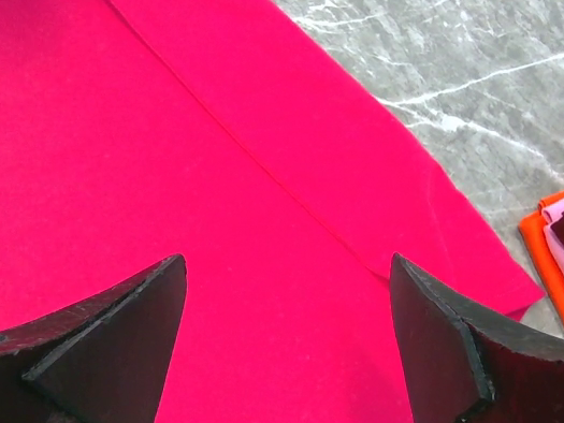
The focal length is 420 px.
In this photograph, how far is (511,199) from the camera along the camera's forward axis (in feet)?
1.077

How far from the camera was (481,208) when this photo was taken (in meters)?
0.326

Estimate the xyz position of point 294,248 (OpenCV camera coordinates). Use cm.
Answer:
(1.0, 2.7, 31.0)

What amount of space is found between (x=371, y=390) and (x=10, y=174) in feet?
0.986

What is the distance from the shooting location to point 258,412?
292mm

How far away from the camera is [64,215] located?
1.000 ft

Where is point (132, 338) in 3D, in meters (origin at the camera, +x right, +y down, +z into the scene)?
(-0.037, 0.031, 0.105)

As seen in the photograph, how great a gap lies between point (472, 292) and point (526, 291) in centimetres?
4.0

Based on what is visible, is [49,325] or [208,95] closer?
[49,325]

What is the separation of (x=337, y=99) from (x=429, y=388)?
26.1 centimetres

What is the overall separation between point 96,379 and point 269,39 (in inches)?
11.72

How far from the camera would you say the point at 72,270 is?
299mm

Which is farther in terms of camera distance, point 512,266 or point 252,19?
point 252,19

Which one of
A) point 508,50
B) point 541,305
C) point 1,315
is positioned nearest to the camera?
point 1,315

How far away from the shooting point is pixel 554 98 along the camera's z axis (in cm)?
34.3

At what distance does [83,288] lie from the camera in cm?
29.8

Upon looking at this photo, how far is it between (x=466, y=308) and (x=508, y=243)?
0.875 feet

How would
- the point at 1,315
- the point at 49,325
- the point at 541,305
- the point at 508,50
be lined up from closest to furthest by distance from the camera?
1. the point at 49,325
2. the point at 1,315
3. the point at 541,305
4. the point at 508,50

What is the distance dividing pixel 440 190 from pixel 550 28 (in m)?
0.184

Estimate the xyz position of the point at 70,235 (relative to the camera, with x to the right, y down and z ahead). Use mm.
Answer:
(-149, 17, 303)

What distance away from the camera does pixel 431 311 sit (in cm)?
9.8

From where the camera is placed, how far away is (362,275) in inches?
12.21
